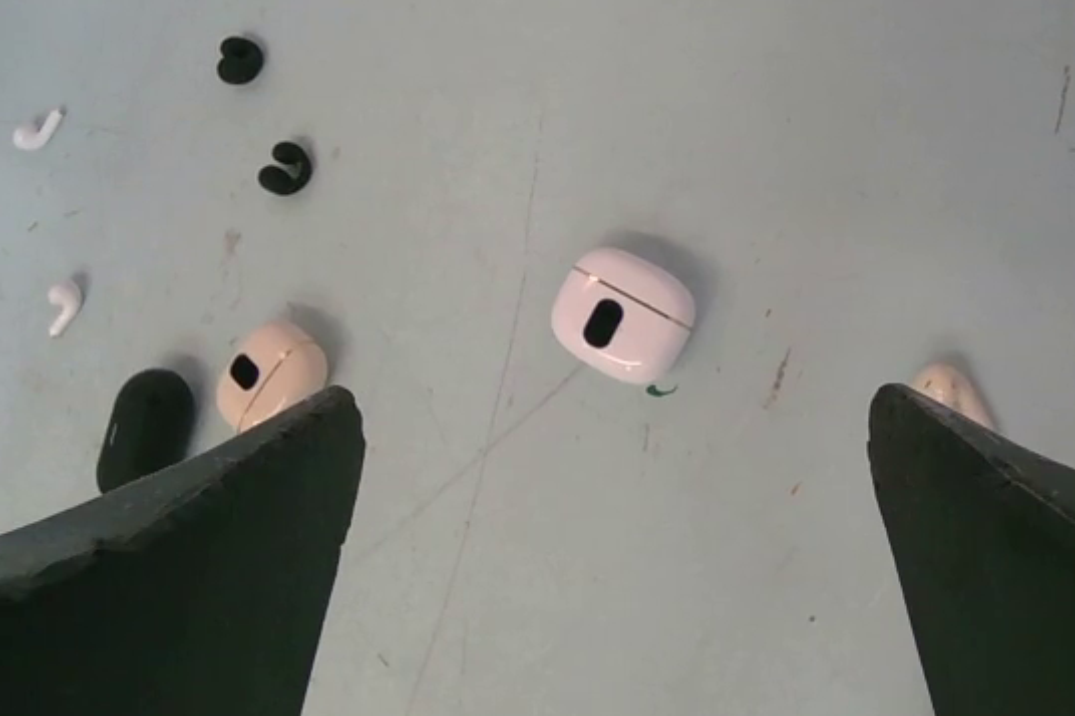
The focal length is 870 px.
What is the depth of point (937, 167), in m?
0.314
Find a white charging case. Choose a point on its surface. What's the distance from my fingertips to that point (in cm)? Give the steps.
Where the fingertips would meet: pixel (610, 402), depth ≈ 14.9 cm
White charging case: pixel (622, 317), depth ≈ 32.0 cm
Forward = object depth - fingertip depth = 32.0 - 14.9 = 17.1 cm
Right of the fingertips ≈ 0.4 cm
Down from the fingertips ≈ -1.1 cm
Straight-line distance = sqrt(forward^2 + right^2 + down^2) = sqrt(17.1^2 + 0.4^2 + (-1.1)^2) = 17.1 cm
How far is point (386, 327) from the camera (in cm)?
38.6
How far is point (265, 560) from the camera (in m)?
0.109
